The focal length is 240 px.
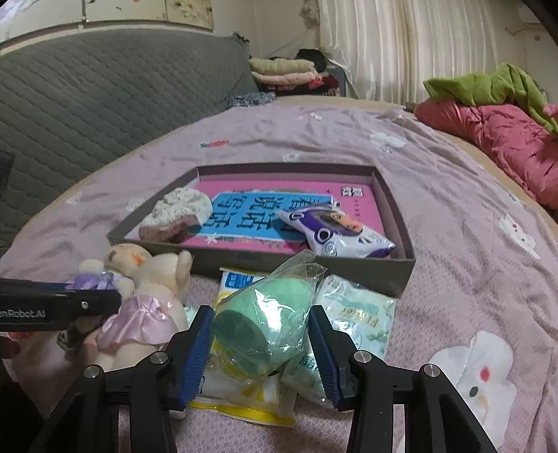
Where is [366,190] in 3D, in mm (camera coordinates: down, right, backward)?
(-55, 128, -331)

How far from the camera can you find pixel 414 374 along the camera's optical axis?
64 millimetres

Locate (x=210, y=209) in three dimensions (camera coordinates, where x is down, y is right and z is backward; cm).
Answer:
(-2.3, -8.6, -29.3)

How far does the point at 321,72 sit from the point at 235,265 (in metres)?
2.522

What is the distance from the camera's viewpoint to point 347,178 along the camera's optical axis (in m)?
0.356

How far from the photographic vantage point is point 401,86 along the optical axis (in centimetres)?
209.4

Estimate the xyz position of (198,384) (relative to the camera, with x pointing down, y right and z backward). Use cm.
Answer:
(5.9, -3.0, -7.2)

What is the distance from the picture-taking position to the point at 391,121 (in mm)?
727

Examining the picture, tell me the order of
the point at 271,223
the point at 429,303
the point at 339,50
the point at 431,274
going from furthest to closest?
the point at 339,50 > the point at 271,223 > the point at 431,274 > the point at 429,303

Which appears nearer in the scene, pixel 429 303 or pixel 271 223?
pixel 429 303

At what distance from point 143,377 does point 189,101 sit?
3.946ft

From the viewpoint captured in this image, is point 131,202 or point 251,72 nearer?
point 131,202

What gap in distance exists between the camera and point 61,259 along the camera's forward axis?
227mm

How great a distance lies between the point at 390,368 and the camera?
0.069m

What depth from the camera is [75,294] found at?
0.341 feet

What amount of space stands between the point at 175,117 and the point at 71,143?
0.514 meters

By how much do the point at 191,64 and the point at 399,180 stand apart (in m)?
1.179

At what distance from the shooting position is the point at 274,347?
91mm

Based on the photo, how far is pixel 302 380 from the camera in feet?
0.360

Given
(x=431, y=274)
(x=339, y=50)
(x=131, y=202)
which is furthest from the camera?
(x=339, y=50)

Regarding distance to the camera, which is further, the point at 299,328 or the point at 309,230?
the point at 309,230

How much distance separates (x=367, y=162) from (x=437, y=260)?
25.0 cm

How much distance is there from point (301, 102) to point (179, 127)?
0.726m
